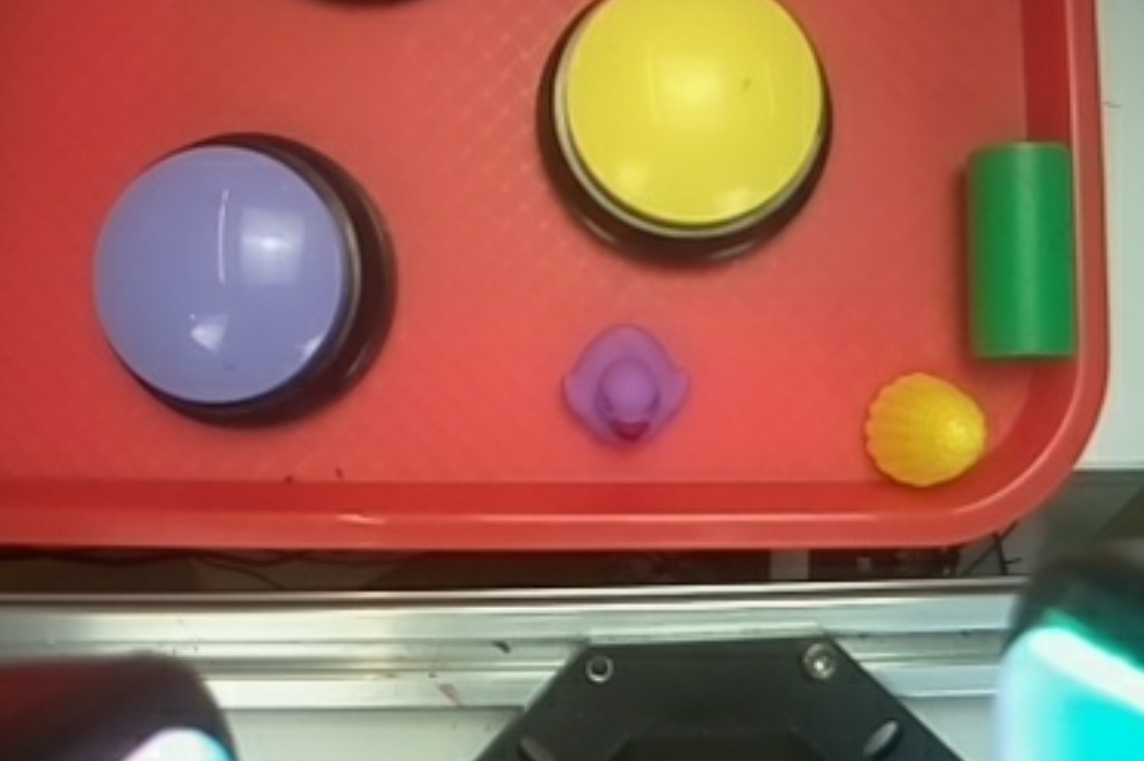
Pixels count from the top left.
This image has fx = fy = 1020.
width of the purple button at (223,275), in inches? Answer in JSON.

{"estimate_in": 2.8}

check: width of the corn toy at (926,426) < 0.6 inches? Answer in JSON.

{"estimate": false}

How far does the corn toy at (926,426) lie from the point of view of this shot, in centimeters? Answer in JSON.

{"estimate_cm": 29.7}

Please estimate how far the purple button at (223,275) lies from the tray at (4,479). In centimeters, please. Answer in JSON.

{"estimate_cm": 10.3}

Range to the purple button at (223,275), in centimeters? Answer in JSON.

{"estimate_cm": 27.3}

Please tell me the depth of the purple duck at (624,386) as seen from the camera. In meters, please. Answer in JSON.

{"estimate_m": 0.285}

